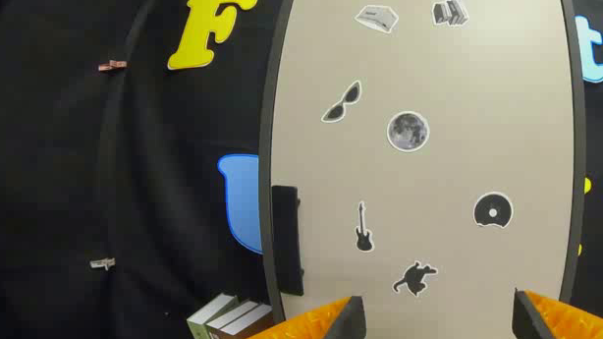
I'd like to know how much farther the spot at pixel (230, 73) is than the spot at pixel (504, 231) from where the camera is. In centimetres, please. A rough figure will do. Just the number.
62
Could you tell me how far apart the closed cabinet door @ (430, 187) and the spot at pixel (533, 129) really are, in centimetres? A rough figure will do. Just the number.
14
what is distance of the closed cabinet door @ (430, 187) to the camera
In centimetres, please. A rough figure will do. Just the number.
33
